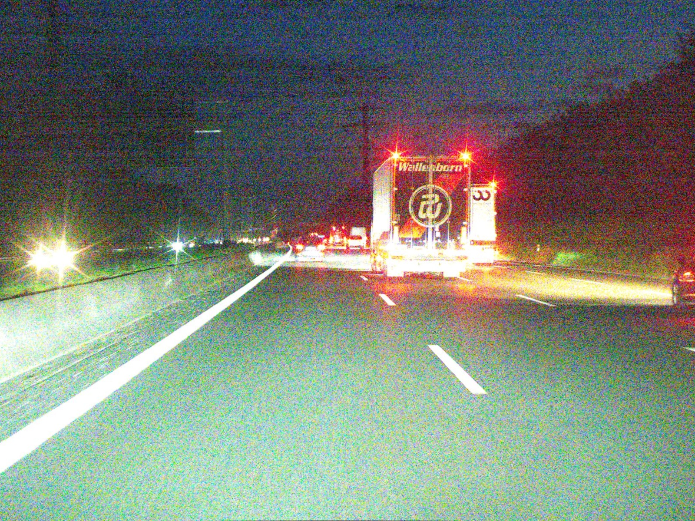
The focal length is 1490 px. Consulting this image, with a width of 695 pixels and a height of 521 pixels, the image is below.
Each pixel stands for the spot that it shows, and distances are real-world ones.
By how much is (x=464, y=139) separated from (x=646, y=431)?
34.5m

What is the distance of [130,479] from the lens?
955cm

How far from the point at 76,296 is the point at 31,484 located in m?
10.6

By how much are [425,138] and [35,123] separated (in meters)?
36.7

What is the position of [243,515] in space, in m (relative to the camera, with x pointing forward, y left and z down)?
(8.29, 0.58, 1.41)

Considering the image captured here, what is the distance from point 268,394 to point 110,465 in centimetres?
453

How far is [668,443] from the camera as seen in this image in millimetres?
11273

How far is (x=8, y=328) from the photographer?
15569mm

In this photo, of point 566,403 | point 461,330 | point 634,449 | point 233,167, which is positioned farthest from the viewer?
point 233,167

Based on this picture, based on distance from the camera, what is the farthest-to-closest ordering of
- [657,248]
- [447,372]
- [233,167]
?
1. [233,167]
2. [657,248]
3. [447,372]

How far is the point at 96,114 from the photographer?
77.9 m

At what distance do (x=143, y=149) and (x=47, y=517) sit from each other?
235 feet

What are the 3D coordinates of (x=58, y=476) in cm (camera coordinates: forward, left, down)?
(949, 184, 137)

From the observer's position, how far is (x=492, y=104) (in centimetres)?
4569

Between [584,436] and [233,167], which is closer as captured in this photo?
[584,436]

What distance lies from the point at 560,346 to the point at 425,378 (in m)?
5.39

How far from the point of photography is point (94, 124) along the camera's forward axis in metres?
77.3

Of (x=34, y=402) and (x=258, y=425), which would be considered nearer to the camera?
(x=258, y=425)

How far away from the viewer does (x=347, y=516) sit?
829 centimetres

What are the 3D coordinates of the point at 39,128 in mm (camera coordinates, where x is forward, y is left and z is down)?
(77231, 16023, -6839)

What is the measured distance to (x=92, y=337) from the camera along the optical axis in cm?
1996

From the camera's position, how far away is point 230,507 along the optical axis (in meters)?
8.50

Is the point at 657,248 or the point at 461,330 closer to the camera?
the point at 461,330
